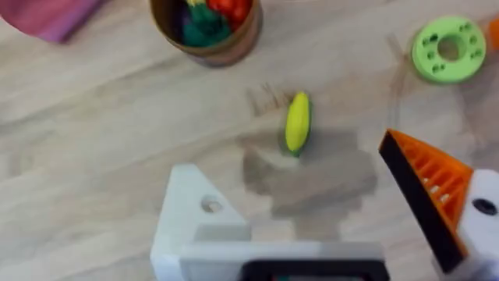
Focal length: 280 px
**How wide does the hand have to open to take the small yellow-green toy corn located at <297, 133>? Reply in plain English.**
Measured across, the small yellow-green toy corn located at <297, 133> comes to 3.5 centimeters.

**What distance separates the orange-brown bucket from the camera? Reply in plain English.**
Along the camera's viewing axis, the orange-brown bucket is 42.6 centimeters out.

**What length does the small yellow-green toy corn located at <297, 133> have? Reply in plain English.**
In the real world, the longest dimension of the small yellow-green toy corn located at <297, 133> is about 9.5 centimeters.

